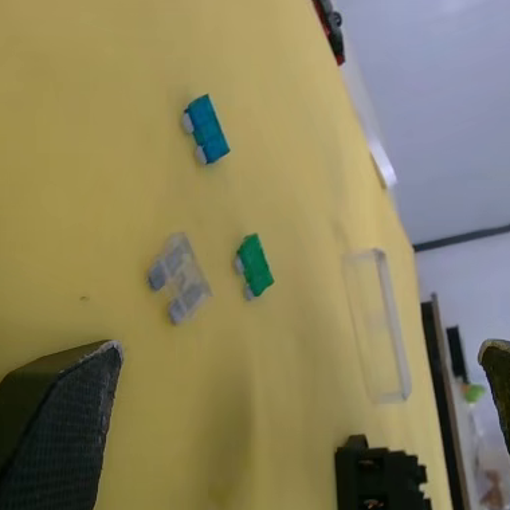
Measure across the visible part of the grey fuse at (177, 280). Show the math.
Physical span ~ 1.7 cm
Endpoints: (162, 250), (193, 312)
Apparent span = sqrt((193 - 162)**2 + (312 - 250)**2) = 69 px
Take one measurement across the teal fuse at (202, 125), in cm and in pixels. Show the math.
Physical span ~ 1.9 cm
Endpoints: (193, 100), (216, 162)
Apparent span = sqrt((216 - 193)**2 + (162 - 100)**2) = 66 px
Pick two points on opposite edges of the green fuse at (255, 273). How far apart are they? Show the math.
Physical span ~ 1.8 cm
Endpoints: (243, 241), (262, 293)
Apparent span = sqrt((262 - 243)**2 + (293 - 241)**2) = 55 px
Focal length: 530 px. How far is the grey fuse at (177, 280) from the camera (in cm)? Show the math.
Depth = focal length * physical span / apparent span = 530 * 1.7 / 69 = 13.1 cm
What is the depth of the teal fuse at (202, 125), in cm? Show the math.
Depth = focal length * physical span / apparent span = 530 * 1.9 / 66 = 15.3 cm
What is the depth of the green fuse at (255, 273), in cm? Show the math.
Depth = focal length * physical span / apparent span = 530 * 1.8 / 55 = 17.3 cm
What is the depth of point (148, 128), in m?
0.133
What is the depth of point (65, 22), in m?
0.110
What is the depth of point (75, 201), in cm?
10.1
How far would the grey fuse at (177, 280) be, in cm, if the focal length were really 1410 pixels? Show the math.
Depth = focal length * physical span / apparent span = 1410 * 1.7 / 69 = 34.7 cm
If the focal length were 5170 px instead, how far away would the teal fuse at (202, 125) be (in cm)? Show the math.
Depth = focal length * physical span / apparent span = 5170 * 1.9 / 66 = 148.8 cm
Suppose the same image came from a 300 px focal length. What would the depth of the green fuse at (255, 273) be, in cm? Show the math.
Depth = focal length * physical span / apparent span = 300 * 1.8 / 55 = 9.8 cm
